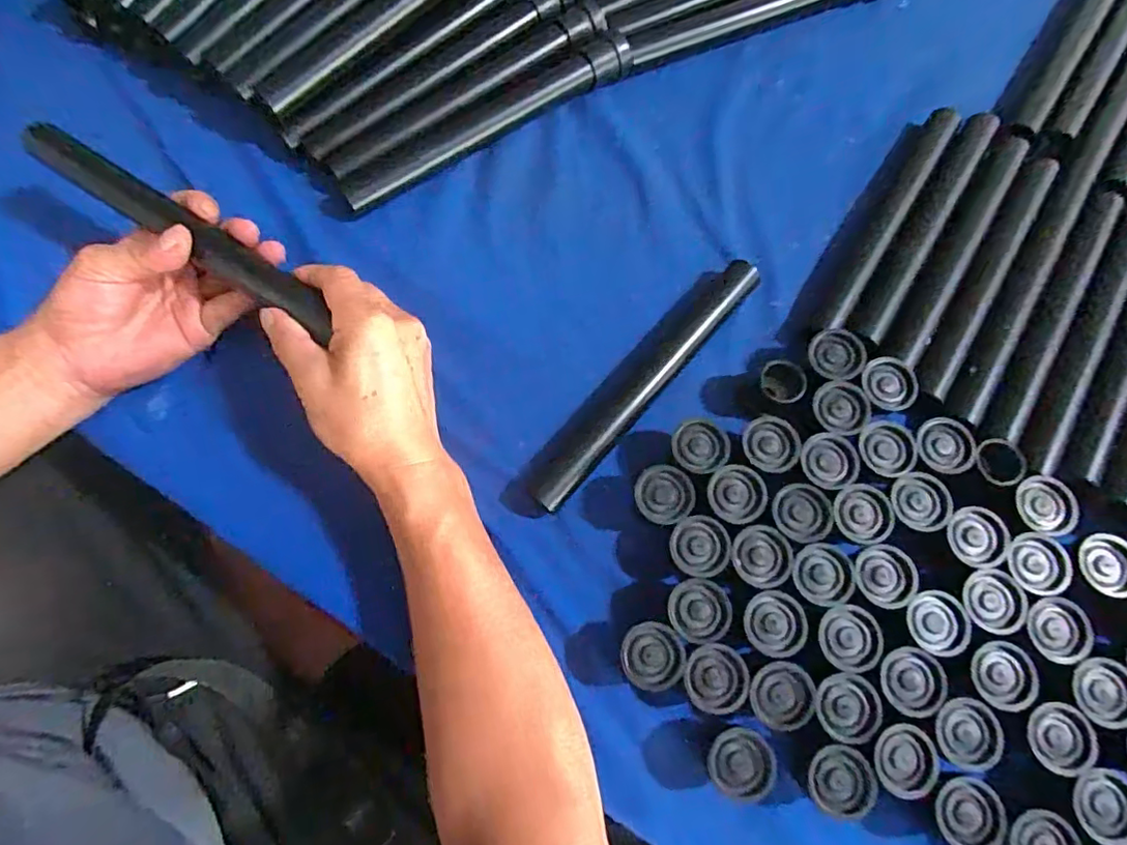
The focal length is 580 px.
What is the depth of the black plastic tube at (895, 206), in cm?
42.3
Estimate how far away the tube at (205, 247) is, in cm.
36.1
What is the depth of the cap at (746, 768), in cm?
32.0
